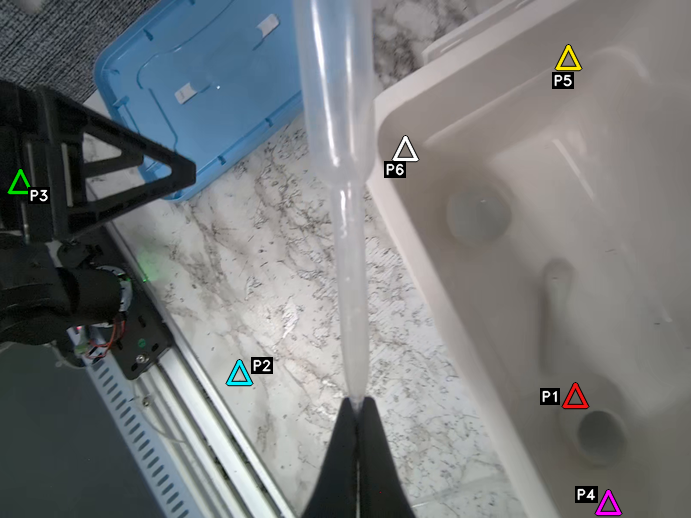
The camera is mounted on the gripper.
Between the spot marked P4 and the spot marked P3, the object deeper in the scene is the spot marked P4.
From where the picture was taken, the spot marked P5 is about 20 centimeters away.
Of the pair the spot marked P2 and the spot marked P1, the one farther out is the spot marked P2.
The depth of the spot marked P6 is 20 centimeters.
